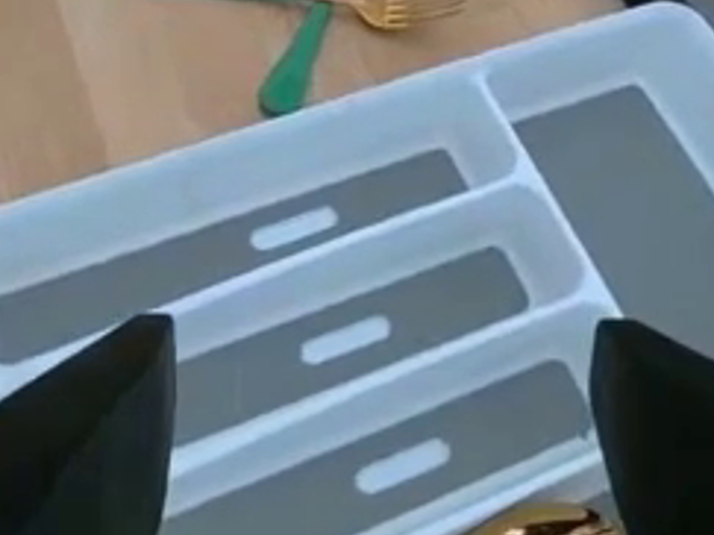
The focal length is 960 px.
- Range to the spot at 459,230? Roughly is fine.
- ~17 inches
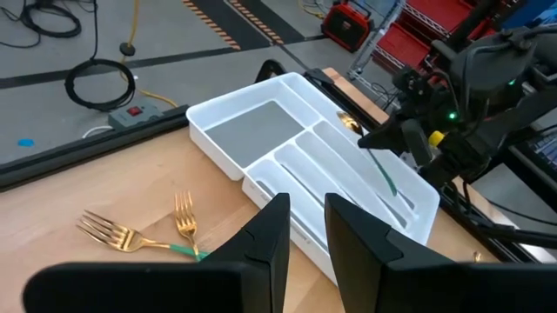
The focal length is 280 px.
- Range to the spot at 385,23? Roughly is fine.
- ~90 inches
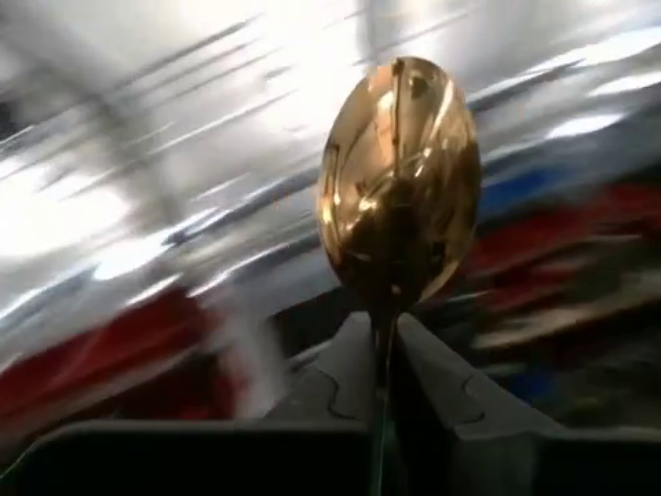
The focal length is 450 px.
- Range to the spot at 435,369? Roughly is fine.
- ~3 inches
